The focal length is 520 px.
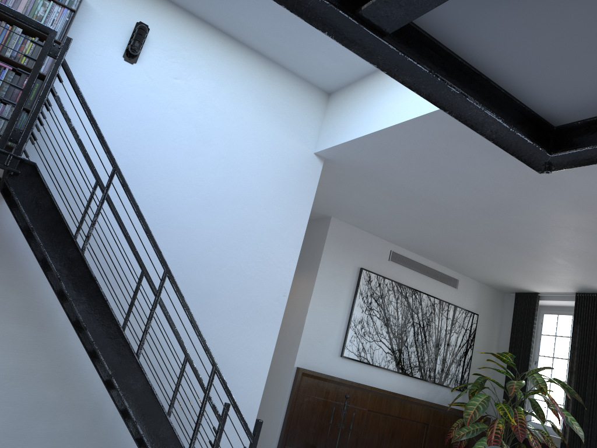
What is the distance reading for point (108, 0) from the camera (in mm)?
4354

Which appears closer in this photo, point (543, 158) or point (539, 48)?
point (539, 48)

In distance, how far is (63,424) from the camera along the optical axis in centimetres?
383

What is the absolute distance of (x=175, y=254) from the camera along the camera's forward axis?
441 cm

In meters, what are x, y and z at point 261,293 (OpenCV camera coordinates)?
(-0.34, 0.84, 4.81)

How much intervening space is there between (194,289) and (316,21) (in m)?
3.78

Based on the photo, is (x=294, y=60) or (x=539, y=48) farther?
(x=294, y=60)

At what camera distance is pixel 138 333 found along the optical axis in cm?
418

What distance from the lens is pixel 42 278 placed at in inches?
152

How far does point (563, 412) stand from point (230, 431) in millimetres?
4865

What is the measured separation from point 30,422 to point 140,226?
1618 mm

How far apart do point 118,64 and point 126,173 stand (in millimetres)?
927

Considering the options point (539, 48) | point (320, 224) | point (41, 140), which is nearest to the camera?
point (539, 48)

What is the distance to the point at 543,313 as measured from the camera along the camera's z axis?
8702mm

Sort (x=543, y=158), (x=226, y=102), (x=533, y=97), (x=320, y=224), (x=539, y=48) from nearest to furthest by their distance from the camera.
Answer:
1. (x=539, y=48)
2. (x=533, y=97)
3. (x=543, y=158)
4. (x=226, y=102)
5. (x=320, y=224)

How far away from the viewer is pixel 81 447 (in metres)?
3.87

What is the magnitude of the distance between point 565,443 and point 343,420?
323 cm

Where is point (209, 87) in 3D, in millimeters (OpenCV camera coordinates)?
(-820, -1069, 4762)

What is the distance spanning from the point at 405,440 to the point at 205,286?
15.6 ft

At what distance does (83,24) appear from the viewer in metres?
4.22

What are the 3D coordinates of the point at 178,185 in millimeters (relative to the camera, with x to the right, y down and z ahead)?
(-1043, -152, 4499)

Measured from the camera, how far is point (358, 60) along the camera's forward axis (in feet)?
15.7

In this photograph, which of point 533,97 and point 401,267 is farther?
point 401,267
